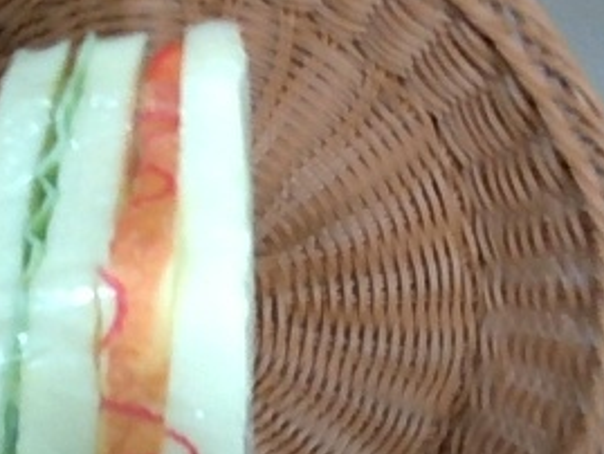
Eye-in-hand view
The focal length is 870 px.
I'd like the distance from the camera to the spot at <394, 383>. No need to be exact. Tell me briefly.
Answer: 310 mm from the camera.
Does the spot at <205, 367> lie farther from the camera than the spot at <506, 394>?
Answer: no
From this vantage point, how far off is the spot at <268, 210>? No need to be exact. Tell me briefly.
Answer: That's 295 mm.
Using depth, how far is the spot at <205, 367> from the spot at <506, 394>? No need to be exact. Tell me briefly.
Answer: I get 196 mm.
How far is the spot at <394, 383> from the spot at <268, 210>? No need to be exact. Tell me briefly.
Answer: roughly 76 mm
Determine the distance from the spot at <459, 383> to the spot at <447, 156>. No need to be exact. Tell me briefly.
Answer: Just about 82 mm.
